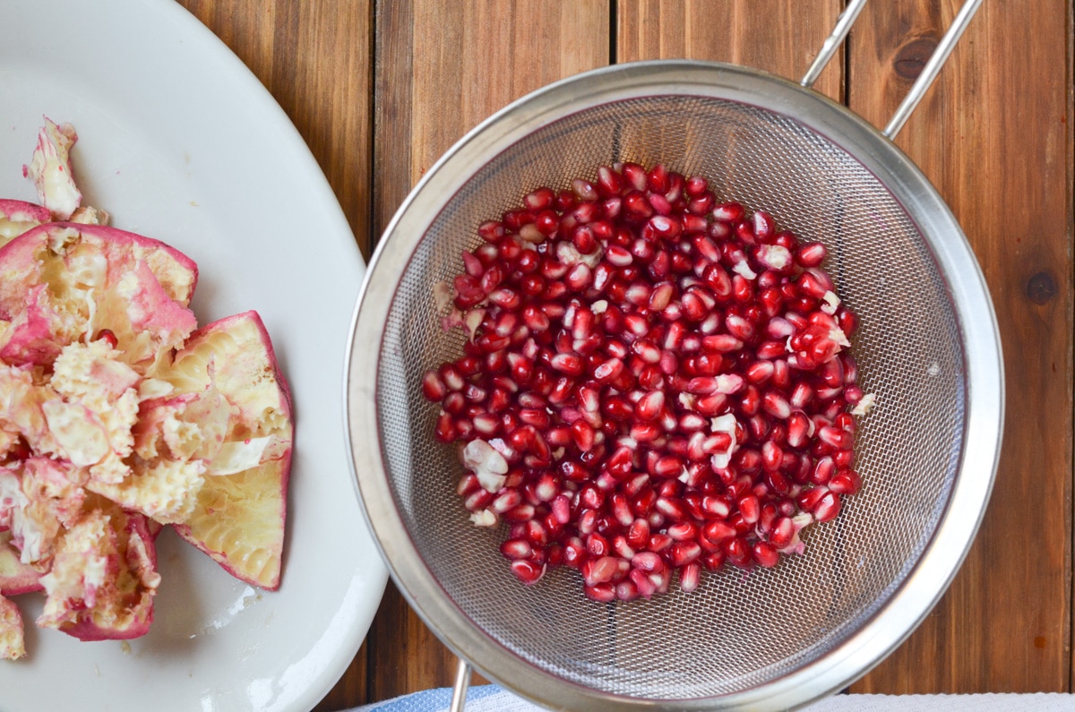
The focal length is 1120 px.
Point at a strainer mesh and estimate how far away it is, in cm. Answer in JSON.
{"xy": [726, 599], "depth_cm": 33.7}
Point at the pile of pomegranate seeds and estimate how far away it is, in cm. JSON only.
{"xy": [649, 383], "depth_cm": 32.8}
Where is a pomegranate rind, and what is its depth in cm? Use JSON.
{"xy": [249, 435], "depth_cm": 33.0}
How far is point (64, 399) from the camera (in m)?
0.315
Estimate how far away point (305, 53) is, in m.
0.347
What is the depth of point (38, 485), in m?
0.310
